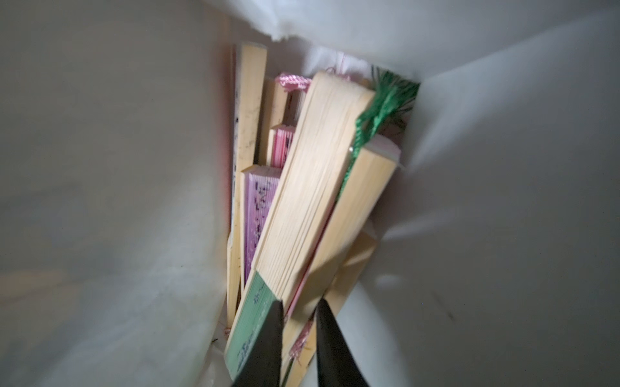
> The surface at (322,134) or the surface at (246,170), which one's closer?
the surface at (322,134)
> For my depth test, please say which of the surface at (264,205) and the surface at (361,141) is the farther object.
the surface at (264,205)
> I need to know: is the surface at (266,81) over 60 millimetres from the camera? Answer yes or no.
yes
> Give the depth of the surface at (247,100) relative to the camera. [millimeters]
112 millimetres
> Estimate the camera's range to the surface at (265,246). [millimeters]
109 millimetres
> Estimate the true distance between the surface at (264,205) and the surface at (361,141). [millimeters]
68 millimetres
